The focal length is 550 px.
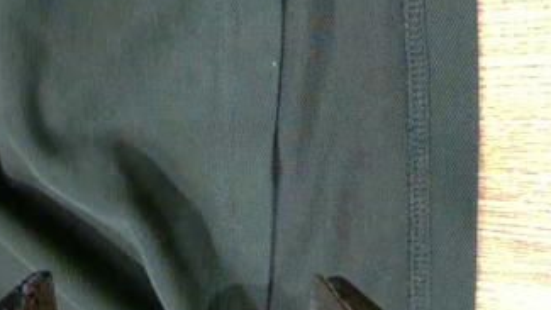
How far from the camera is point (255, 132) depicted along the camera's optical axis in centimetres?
18.2

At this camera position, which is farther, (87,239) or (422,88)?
(87,239)

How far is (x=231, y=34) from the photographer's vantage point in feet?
0.576

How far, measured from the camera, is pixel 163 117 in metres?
0.189

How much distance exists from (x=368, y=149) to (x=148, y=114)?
7.5 centimetres

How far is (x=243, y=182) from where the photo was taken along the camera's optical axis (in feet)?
0.617

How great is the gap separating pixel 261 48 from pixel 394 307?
9.3cm

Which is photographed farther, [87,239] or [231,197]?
[87,239]

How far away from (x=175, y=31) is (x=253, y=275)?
88mm

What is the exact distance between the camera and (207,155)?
0.618ft

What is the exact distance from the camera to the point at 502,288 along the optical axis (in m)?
0.178

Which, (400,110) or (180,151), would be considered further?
(180,151)

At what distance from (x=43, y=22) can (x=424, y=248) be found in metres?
0.151

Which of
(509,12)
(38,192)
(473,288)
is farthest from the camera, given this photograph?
(38,192)

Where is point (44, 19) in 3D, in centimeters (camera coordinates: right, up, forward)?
(-8.5, 5.0, 19.0)

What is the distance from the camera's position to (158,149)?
0.192m

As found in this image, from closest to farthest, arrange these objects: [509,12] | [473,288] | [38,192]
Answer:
[509,12]
[473,288]
[38,192]

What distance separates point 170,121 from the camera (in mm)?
189

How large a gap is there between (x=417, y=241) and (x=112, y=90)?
0.113 metres

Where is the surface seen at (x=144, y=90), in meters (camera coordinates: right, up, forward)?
(-0.046, 0.022, 0.188)

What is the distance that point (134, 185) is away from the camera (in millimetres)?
197

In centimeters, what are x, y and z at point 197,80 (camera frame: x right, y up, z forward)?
(-2.6, 2.5, 18.2)

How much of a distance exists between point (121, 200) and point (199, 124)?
42 millimetres
